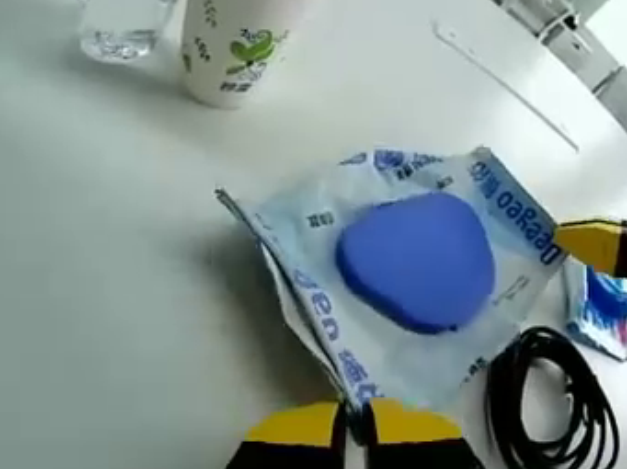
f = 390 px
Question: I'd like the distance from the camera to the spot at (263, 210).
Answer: 6.8 inches

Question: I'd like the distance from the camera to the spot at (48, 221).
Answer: 5.0 inches

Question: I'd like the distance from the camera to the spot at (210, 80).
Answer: 7.0 inches

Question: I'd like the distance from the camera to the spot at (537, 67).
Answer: 24.8 inches

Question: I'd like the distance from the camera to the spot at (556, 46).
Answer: 101.9 inches

